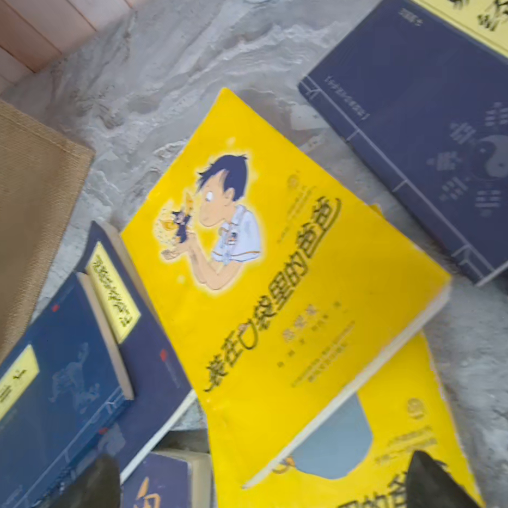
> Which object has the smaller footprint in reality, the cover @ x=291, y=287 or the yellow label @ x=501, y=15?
yellow label
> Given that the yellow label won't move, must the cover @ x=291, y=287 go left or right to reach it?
right
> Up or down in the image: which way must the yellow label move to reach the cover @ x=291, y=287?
down
